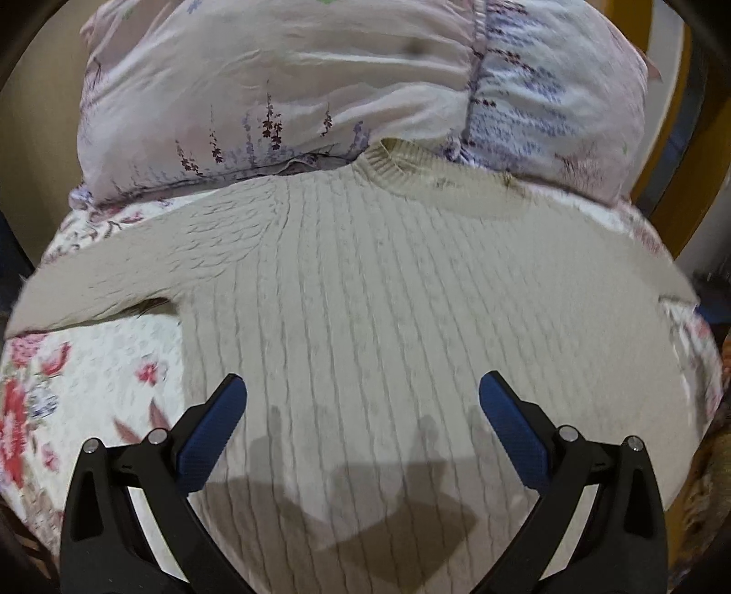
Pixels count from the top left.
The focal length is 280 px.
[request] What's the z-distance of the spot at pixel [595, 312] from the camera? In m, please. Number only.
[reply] 0.197
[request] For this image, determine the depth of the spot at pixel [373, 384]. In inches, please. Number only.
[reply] 5.9
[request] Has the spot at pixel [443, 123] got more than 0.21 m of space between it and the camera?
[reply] yes
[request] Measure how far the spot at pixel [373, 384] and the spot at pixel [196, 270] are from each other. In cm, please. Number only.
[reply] 14.7
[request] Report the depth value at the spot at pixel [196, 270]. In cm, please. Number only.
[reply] 17.9
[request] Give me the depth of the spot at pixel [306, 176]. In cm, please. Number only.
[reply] 26.4
